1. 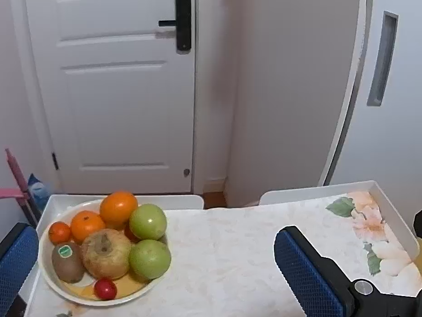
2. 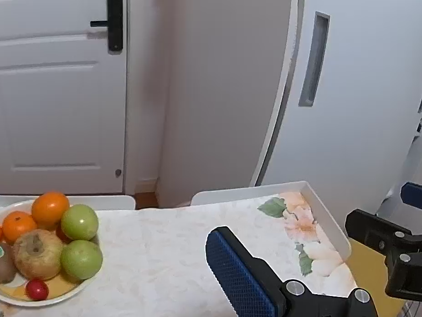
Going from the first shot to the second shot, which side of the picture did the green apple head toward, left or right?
left
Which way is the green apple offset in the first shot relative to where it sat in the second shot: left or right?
right
